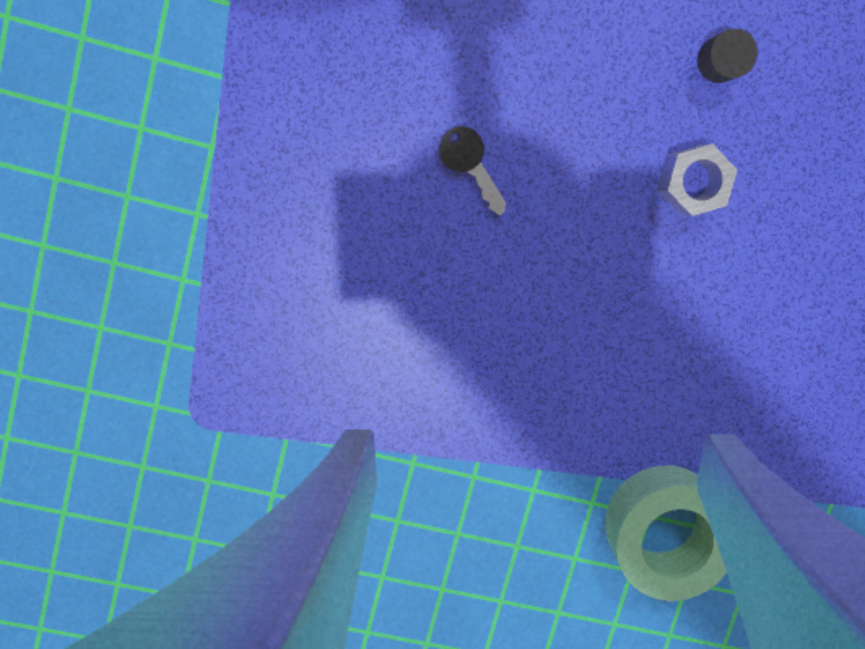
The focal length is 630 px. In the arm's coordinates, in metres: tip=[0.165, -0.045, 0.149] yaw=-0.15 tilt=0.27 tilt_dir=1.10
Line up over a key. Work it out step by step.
Key: pixel (470, 161)
Going straight down, the gripper lands at: (483, 309)
Offset right in the image ≈ -0.006 m
Offset up in the image ≈ 0.062 m
Image right, in the arm's axes = (cos(yaw), sin(yaw)) = (cos(-0.15), sin(-0.15)) = (0.989, -0.149)
Image up, in the arm's axes = (-sin(yaw), cos(yaw)) = (0.149, 0.989)
Move = offset right × image right + offset up × image up = -0.006 × (0.989, -0.149) + 0.062 × (0.149, 0.989) = (0.003, 0.062) m
Goal = tip + move = (0.165, -0.045) + (0.003, 0.062) = (0.168, 0.017) m
Length of the move = √(0.003² + 0.062²) = 0.062 m
Already lined up (within 0.02 m)? 0.062 ≥ 0.02, so no
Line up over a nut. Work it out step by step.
Nut: pixel (714, 186)
Going straight down, the gripper lands at: (483, 309)
Offset right in the image ≈ 0.095 m
Offset up in the image ≈ 0.053 m
Image right, in the arm's axes = (cos(yaw), sin(yaw)) = (cos(-0.15), sin(-0.15)) = (0.989, -0.149)
Image up, in the arm's axes = (-sin(yaw), cos(yaw)) = (0.149, 0.989)
Move = offset right × image right + offset up × image up = 0.095 × (0.989, -0.149) + 0.053 × (0.149, 0.989) = (0.102, 0.038) m
Goal = tip + move = (0.165, -0.045) + (0.102, 0.038) = (0.267, -0.007) m
Length of the move = √(0.102² + 0.038²) = 0.109 m
Already lined up (within 0.02 m)? 0.109 ≥ 0.02, so no
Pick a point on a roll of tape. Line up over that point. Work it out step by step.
Roll of tape: pixel (665, 566)
Going straight down, the gripper lands at: (483, 309)
Offset right in the image ≈ 0.081 m
Offset up in the image ≈ -0.115 m
Image right, in the arm's axes = (cos(yaw), sin(yaw)) = (cos(-0.15), sin(-0.15)) = (0.989, -0.149)
Image up, in the arm's axes = (-sin(yaw), cos(yaw)) = (0.149, 0.989)
Move = offset right × image right + offset up × image up = 0.081 × (0.989, -0.149) + (-0.115) × (0.149, 0.989) = (0.063, -0.126) m
Goal = tip + move = (0.165, -0.045) + (0.063, -0.126) = (0.228, -0.171) m
Length of the move = √(0.063² + (-0.126)²) = 0.141 m
Already lined up (within 0.02 m)? 0.141 ≥ 0.02, so no
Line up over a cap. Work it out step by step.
Cap: pixel (727, 56)
Going straight down, the gripper lands at: (483, 309)
Offset right in the image ≈ 0.095 m
Offset up in the image ≈ 0.103 m
Image right, in the arm's axes = (cos(yaw), sin(yaw)) = (cos(-0.15), sin(-0.15)) = (0.989, -0.149)
Image up, in the arm's axes = (-sin(yaw), cos(yaw)) = (0.149, 0.989)
Move = offset right × image right + offset up × image up = 0.095 × (0.989, -0.149) + 0.103 × (0.149, 0.989) = (0.109, 0.088) m
Goal = tip + move = (0.165, -0.045) + (0.109, 0.088) = (0.274, 0.043) m
Length of the move = √(0.109² + 0.088²) = 0.140 m
Already lined up (within 0.02 m)? 0.140 ≥ 0.02, so no
